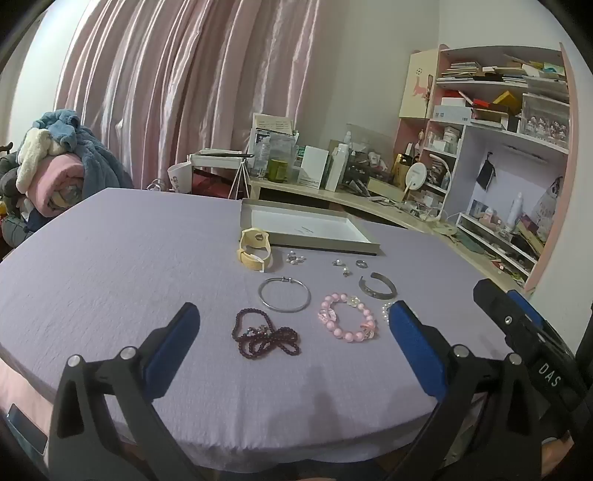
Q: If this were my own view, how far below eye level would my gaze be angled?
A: Roughly 25°
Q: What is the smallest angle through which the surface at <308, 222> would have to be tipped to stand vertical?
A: Roughly 88°
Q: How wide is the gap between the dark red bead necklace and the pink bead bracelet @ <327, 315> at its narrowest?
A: Roughly 40 mm
